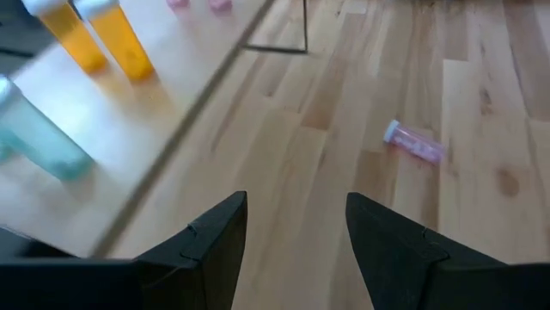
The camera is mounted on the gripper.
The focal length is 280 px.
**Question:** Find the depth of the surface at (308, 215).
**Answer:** It's 297 millimeters away.

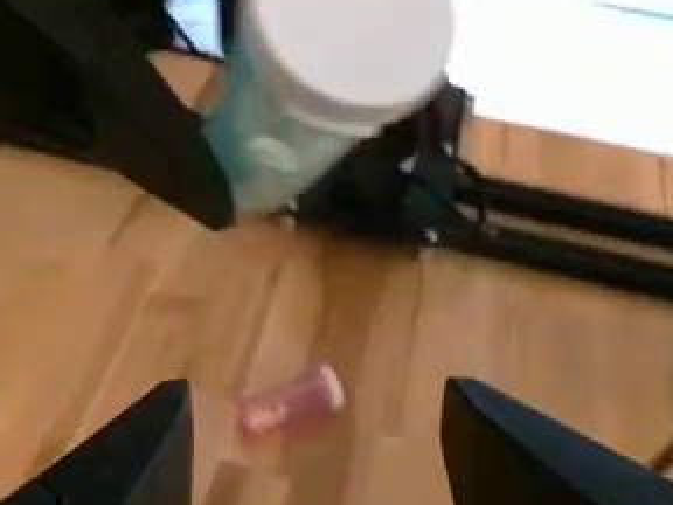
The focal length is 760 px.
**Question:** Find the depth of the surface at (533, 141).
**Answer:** It's 695 millimeters away.

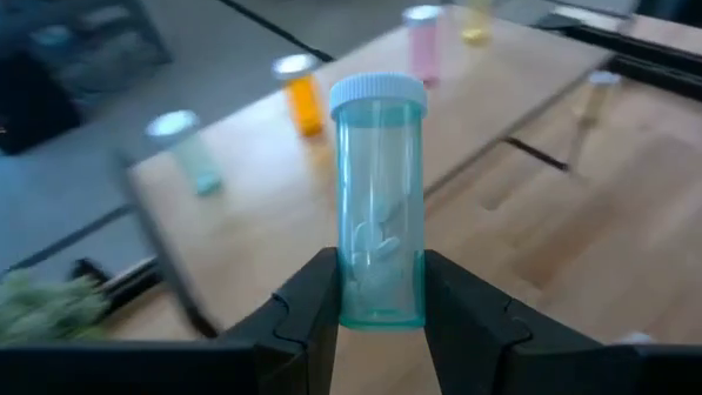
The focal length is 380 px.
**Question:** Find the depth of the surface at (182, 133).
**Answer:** It's 250 millimeters away.

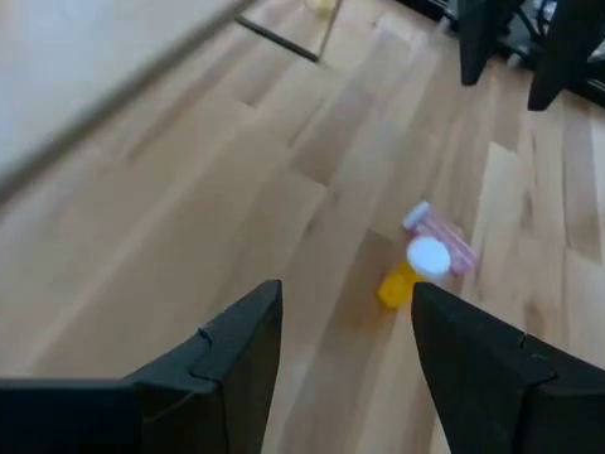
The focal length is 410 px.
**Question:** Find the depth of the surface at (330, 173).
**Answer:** It's 351 millimeters away.

